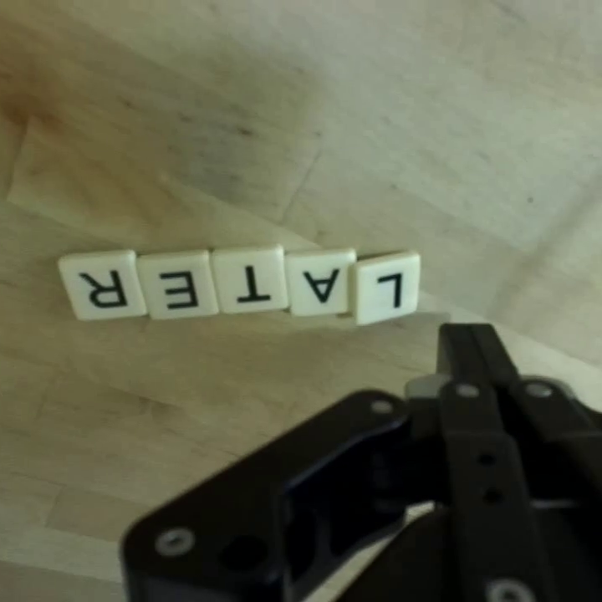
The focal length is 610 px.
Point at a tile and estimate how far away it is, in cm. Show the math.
Position in the image: (176, 272)
Edge pixels: (142, 288), (213, 281)
Apparent span = sqrt((213 - 142)**2 + (288 - 281)**2) = 71 px
Physical span ~ 1.8 cm
Depth = focal length * physical span / apparent span = 610 * 1.8 / 71 = 15.5 cm
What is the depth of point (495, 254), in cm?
17.1
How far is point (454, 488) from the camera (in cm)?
9.0
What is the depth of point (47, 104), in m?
0.14
